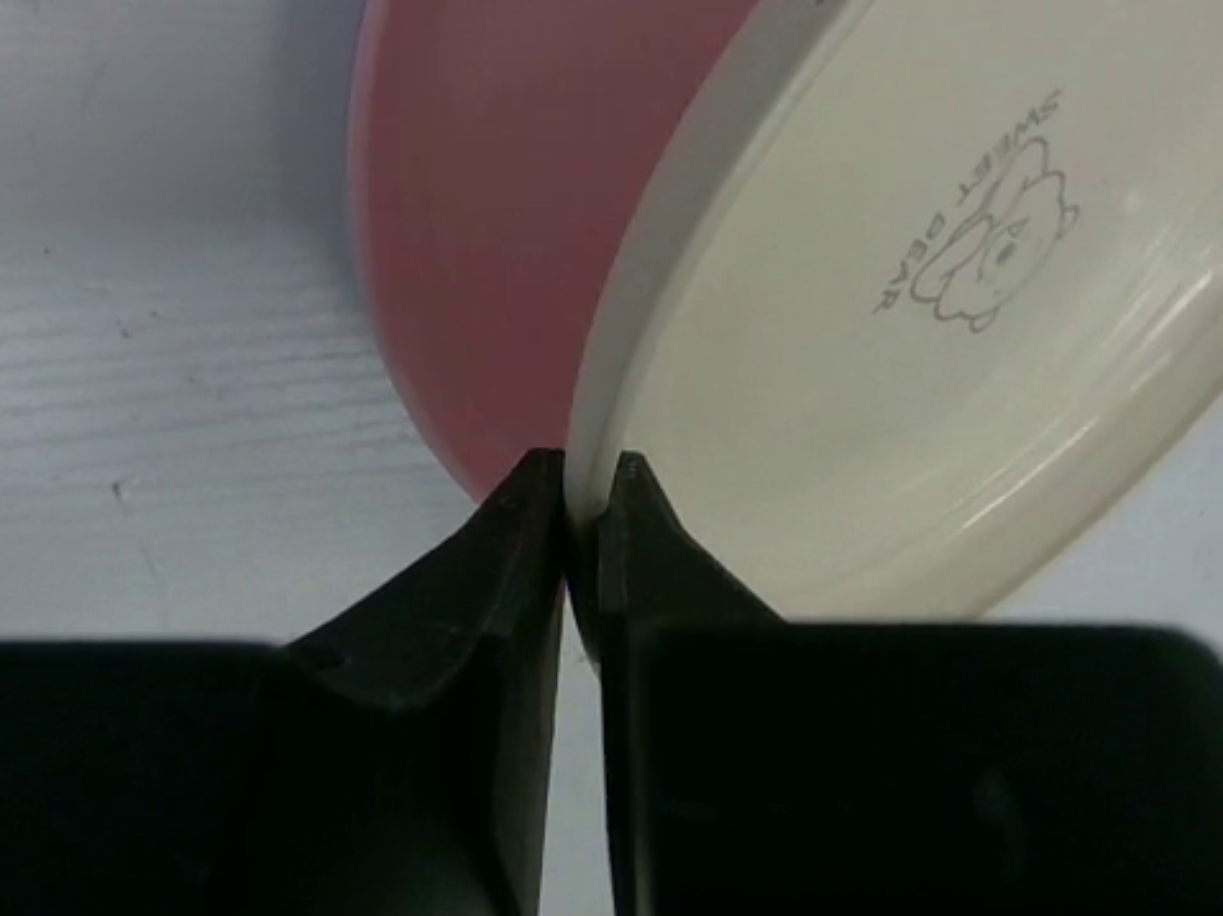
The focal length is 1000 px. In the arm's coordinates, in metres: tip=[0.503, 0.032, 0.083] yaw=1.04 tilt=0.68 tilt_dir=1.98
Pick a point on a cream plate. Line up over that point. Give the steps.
Cream plate: at (1024, 193)
Going straight down, the gripper lands at: (457, 340)
Error right in the picture: about 0.084 m
Error up in the picture: about 0.034 m
Picture right, in the arm's axes = (cos(yaw), sin(yaw)) = (cos(1.04), sin(1.04)) = (0.506, 0.862)
Picture up, in the arm's axes = (-sin(yaw), cos(yaw)) = (-0.862, 0.506)
Move = error right * picture right + error up * picture up = 0.084 * (0.506, 0.862) + 0.034 * (-0.862, 0.506) = (0.013, 0.090) m
Goal = tip + move = (0.503, 0.032) + (0.013, 0.090) = (0.516, 0.122) m
Length of the move = sqrt(0.013^2 + 0.090^2) = 0.091 m
Lined up before the move (within 0.02 m)? 0.091 >= 0.02, so no
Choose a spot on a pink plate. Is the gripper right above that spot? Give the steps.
Pink plate: at (538, 65)
Going straight down, the gripper lands at: (457, 340)
Error right in the picture: about 0.019 m
Error up in the picture: about 0.054 m
Picture right, in the arm's axes = (cos(yaw), sin(yaw)) = (cos(1.04), sin(1.04)) = (0.506, 0.862)
Picture up, in the arm's axes = (-sin(yaw), cos(yaw)) = (-0.862, 0.506)
Move = error right * picture right + error up * picture up = 0.019 * (0.506, 0.862) + 0.054 * (-0.862, 0.506) = (-0.037, 0.044) m
Goal = tip + move = (0.503, 0.032) + (-0.037, 0.044) = (0.466, 0.076) m
Length of the move = sqrt((-0.037)^2 + 0.044^2) = 0.057 m
Lined up (within 0.02 m)? 0.057 >= 0.02, so no
